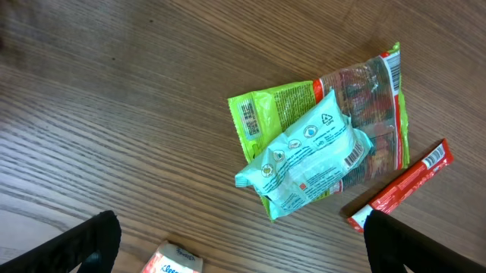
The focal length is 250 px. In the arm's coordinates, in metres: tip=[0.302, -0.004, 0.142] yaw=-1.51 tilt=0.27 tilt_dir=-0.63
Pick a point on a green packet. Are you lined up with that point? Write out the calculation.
Green packet: pixel (267, 109)
Spot straight below the gripper: (216, 132)
Gap right in the picture: about 0.049 m
Gap up in the picture: about 0.024 m
Picture right, in the arm's axes = (cos(yaw), sin(yaw)) = (cos(-1.51), sin(-1.51)) = (0.061, -0.998)
Picture up, in the arm's axes = (-sin(yaw), cos(yaw)) = (0.998, 0.061)
Move = gap right * picture right + gap up * picture up = 0.049 * (0.061, -0.998) + 0.024 * (0.998, 0.061) = (0.027, -0.047) m
Target = tip + move = (0.302, -0.004) + (0.027, -0.047) = (0.329, -0.051) m
Length of the move = sqrt(0.027^2 + (-0.047)^2) = 0.054 m
Lined up (within 0.02 m)? 0.054 >= 0.02, so no
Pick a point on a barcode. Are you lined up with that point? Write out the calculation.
Barcode: pixel (437, 154)
Spot straight below the gripper: (216, 132)
Gap right in the picture: about 0.265 m
Gap up in the picture: about -0.034 m
Picture right, in the arm's axes = (cos(yaw), sin(yaw)) = (cos(-1.51), sin(-1.51)) = (0.061, -0.998)
Picture up, in the arm's axes = (-sin(yaw), cos(yaw)) = (0.998, 0.061)
Move = gap right * picture right + gap up * picture up = 0.265 * (0.061, -0.998) + (-0.034) * (0.998, 0.061) = (-0.018, -0.267) m
Target = tip + move = (0.302, -0.004) + (-0.018, -0.267) = (0.284, -0.271) m
Length of the move = sqrt((-0.018)^2 + (-0.267)^2) = 0.268 m
Lined up (within 0.02 m)? 0.268 >= 0.02, so no
